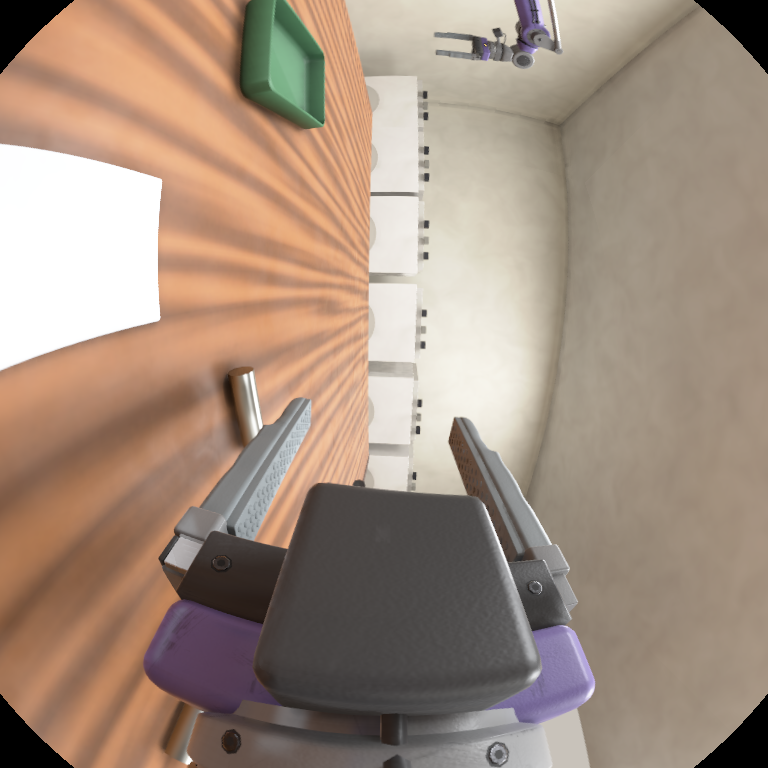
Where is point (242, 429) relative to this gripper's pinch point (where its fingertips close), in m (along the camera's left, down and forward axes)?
(0.083, 0.006, -0.006)

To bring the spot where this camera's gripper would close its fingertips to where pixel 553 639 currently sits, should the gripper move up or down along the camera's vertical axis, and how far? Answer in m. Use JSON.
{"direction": "down", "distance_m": 0.028}

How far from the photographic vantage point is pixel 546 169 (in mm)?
2713

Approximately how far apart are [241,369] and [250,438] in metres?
0.041

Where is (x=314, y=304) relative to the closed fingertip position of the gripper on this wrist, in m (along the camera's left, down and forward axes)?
(0.075, -0.109, 0.146)

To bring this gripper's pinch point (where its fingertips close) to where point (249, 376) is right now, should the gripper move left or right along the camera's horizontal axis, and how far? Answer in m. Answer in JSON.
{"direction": "left", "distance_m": 0.073}

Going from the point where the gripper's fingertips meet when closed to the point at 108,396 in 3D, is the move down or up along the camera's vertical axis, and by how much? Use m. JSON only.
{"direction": "up", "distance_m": 0.017}

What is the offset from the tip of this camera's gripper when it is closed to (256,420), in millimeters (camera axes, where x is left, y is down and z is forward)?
(73, 0, -4)

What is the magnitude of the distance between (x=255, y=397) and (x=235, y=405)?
1.3 cm

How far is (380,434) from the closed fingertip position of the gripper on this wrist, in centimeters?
263.1

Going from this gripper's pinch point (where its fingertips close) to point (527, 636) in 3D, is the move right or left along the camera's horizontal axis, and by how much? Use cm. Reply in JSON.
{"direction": "right", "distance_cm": 1.8}

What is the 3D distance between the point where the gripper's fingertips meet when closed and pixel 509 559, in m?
0.106

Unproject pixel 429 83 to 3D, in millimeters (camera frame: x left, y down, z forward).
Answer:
(-523, -3457, 2137)

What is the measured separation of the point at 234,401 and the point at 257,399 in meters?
0.014

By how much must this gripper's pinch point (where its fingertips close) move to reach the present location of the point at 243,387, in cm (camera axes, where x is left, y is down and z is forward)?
(7.6, -1.9, -1.5)

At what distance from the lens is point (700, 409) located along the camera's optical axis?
120.1 centimetres

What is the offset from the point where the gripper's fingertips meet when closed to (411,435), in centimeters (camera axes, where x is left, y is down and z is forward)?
(-26.1, 46.5, 260.6)

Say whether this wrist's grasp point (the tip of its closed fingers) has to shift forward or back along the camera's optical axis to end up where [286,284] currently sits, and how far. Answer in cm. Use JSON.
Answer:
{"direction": "forward", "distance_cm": 6.3}

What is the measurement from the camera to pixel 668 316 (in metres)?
1.521

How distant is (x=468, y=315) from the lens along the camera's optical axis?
3.431 metres
